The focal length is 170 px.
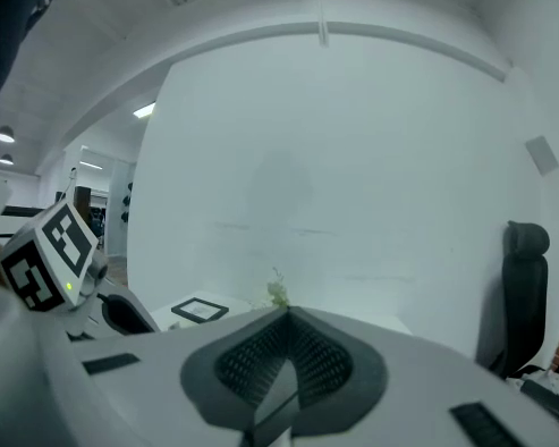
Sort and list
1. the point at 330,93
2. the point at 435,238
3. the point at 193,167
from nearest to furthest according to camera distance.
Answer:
the point at 435,238, the point at 330,93, the point at 193,167

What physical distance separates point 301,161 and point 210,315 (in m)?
0.607

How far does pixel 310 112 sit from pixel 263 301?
2.503 feet

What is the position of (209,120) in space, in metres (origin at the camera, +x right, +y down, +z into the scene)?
(-0.337, -0.479, 0.708)

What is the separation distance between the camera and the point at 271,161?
2.080 feet

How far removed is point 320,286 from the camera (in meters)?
0.581

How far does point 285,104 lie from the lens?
2.066 ft

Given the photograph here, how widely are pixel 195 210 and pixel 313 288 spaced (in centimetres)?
57.7

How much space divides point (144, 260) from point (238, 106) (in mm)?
894

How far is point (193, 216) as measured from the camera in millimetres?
705

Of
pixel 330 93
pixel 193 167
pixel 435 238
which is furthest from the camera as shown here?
pixel 193 167

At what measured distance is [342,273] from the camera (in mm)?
564

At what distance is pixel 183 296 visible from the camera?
0.715 m

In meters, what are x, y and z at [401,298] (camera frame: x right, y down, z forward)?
(0.444, 0.281, 0.507)

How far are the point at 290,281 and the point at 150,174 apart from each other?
34.87 inches

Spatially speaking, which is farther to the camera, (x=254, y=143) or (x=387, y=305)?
(x=254, y=143)

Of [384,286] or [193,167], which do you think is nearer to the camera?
[384,286]

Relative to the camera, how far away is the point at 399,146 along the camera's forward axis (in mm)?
526

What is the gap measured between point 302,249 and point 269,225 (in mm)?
149

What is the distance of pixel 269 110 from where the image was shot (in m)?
0.644

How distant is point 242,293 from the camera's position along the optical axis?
0.647 meters

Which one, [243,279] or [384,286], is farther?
[243,279]

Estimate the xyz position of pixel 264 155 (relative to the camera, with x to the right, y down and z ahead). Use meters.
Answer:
(-0.060, -0.263, 0.641)
